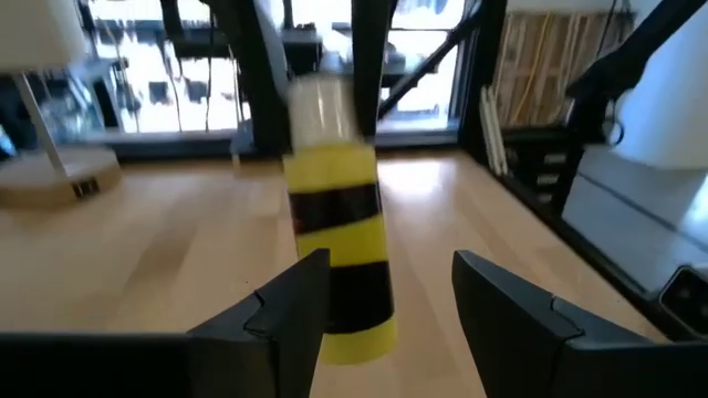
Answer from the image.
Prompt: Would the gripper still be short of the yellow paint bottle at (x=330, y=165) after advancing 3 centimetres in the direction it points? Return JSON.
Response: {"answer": false}

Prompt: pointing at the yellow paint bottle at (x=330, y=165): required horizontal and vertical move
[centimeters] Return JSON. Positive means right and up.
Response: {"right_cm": -1.9, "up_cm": 2.7}

